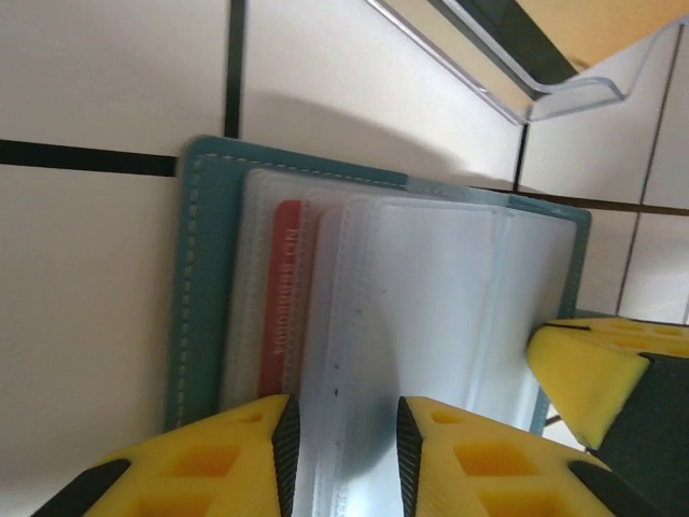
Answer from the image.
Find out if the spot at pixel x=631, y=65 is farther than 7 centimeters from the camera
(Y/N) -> Y
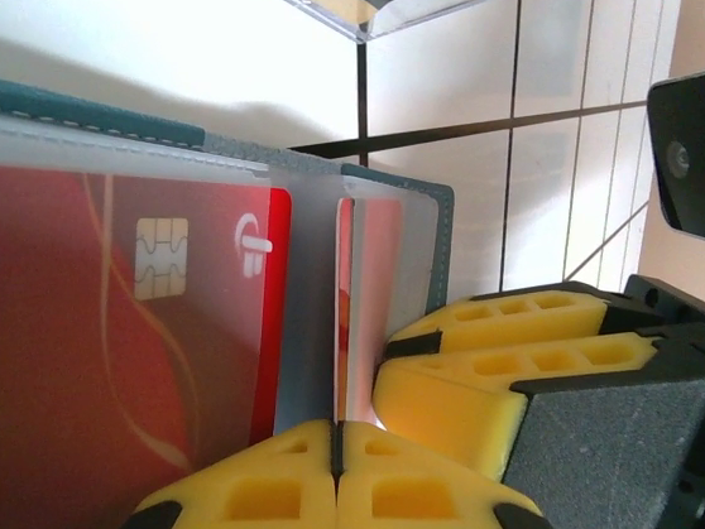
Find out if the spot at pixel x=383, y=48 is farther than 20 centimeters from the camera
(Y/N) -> N
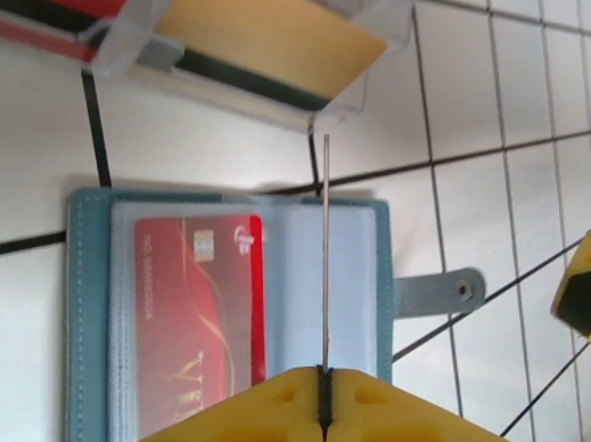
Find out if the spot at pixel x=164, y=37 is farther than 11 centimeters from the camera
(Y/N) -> Y
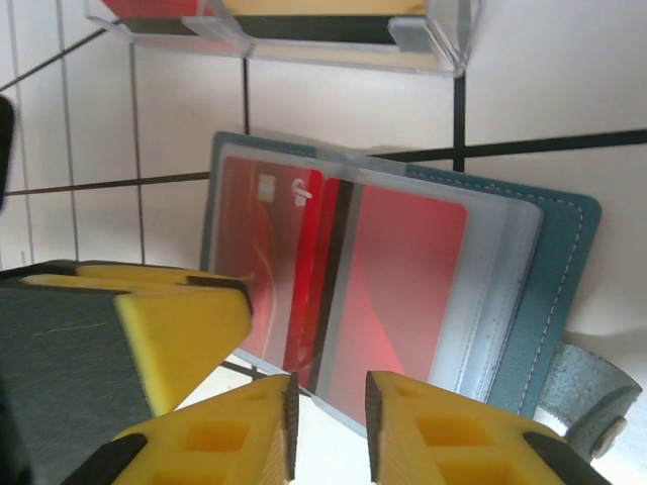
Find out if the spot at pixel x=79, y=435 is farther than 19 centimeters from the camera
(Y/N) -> N
